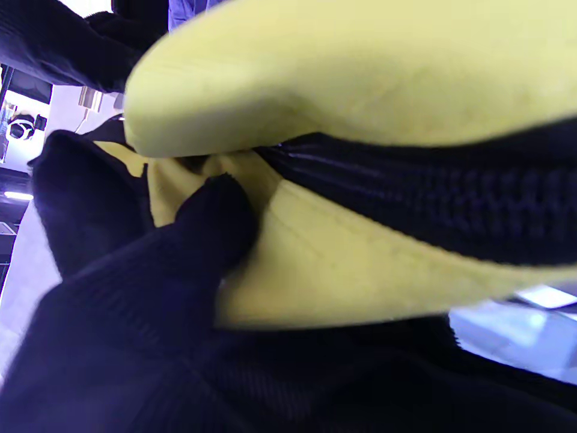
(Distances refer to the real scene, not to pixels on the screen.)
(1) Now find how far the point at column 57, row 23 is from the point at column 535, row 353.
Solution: 528 mm.
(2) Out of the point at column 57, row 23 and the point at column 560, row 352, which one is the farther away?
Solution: The point at column 560, row 352.
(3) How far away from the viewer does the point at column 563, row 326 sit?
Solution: 380 mm.
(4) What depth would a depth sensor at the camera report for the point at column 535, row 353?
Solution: 385 mm.
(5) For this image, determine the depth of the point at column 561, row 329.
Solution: 380 mm.
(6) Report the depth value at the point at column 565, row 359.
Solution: 373 mm.
